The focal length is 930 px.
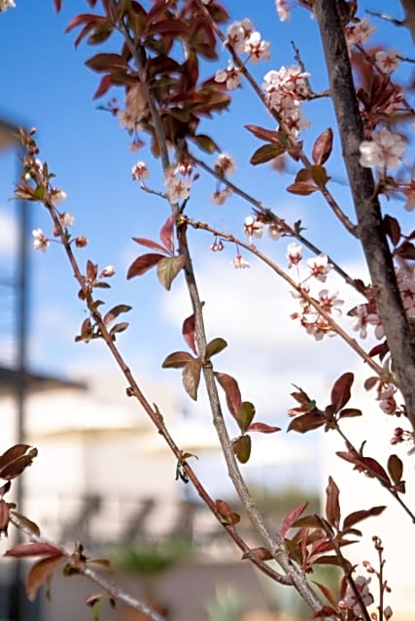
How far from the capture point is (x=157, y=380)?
23.0m

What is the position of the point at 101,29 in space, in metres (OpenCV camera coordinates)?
(-0.11, -0.30, 0.97)

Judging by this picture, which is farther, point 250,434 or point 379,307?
point 250,434

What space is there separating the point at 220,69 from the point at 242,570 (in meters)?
9.01

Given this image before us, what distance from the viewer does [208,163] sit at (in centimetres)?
102

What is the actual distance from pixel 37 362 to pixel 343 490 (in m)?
4.11

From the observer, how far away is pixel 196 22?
1.02m

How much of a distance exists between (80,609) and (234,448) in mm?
8222

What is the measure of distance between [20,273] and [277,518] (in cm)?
574

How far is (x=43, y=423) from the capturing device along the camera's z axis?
11603 mm

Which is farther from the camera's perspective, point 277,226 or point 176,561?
point 176,561

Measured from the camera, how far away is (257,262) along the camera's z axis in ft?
3.31

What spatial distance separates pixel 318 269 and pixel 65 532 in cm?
929

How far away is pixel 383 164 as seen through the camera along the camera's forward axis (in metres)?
0.76

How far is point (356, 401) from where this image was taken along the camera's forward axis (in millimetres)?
8940

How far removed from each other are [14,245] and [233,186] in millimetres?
6618

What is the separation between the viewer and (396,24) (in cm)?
94

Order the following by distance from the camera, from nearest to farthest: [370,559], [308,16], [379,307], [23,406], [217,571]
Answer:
[379,307]
[308,16]
[370,559]
[23,406]
[217,571]

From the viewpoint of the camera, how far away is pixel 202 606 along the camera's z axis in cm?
895

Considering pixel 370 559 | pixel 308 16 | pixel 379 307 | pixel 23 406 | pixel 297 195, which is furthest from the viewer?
pixel 23 406

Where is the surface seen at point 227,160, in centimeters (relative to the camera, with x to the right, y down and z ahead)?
(2, -16, 101)

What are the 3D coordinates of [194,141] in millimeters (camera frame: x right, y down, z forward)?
(-14, -188, 1032)
